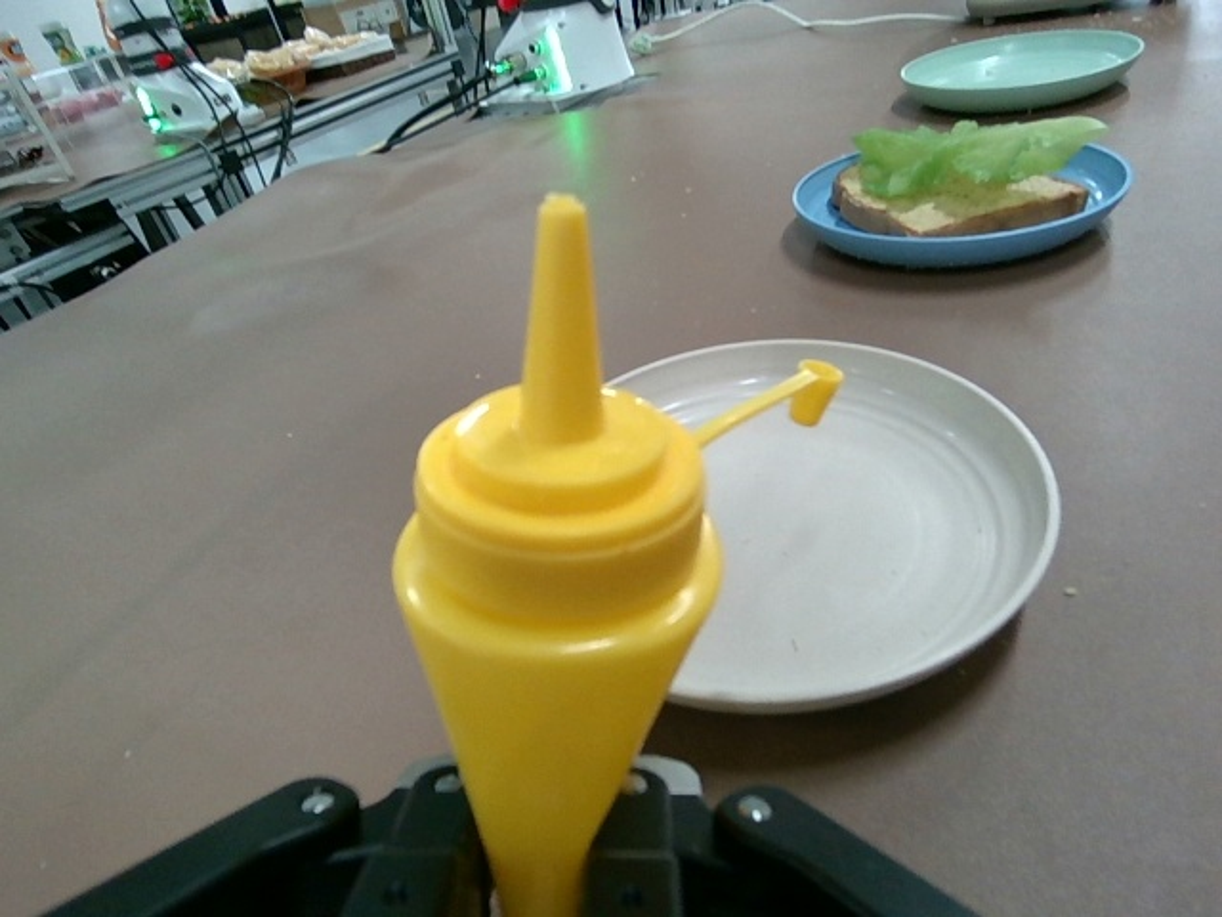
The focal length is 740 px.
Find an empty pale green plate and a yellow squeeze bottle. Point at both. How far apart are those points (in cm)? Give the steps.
Empty pale green plate: at (1022, 67), depth ≈ 71.3 cm
Yellow squeeze bottle: at (558, 572), depth ≈ 8.8 cm
Difference in the image plane ≈ 56.6 cm
Depth difference = 71.3 − 8.8 = 62.5 cm
Total distance = √(difference in the image plane² + depth difference²) = √(56.6² + 62.5²) = 84.3 cm
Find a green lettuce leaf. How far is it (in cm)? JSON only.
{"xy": [967, 155], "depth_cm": 43.8}
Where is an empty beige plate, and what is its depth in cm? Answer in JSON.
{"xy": [898, 556], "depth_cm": 25.9}
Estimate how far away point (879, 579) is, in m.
0.252
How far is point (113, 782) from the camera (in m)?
0.248
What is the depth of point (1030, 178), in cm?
45.8
